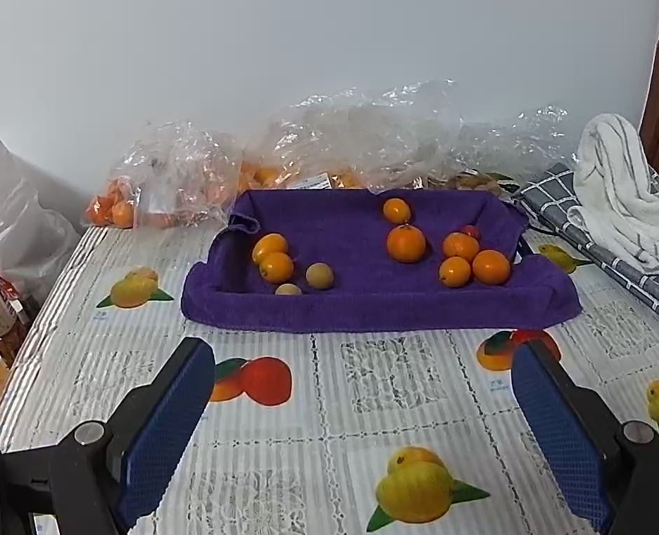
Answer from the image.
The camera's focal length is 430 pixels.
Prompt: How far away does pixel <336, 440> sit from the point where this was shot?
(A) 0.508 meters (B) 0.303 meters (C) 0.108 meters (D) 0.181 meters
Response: B

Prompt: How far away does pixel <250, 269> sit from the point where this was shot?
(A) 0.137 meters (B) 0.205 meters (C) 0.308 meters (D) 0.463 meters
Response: D

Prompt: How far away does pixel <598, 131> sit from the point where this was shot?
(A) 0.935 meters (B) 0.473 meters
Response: B

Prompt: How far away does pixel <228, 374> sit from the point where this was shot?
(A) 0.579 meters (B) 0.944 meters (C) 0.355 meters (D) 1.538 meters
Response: C

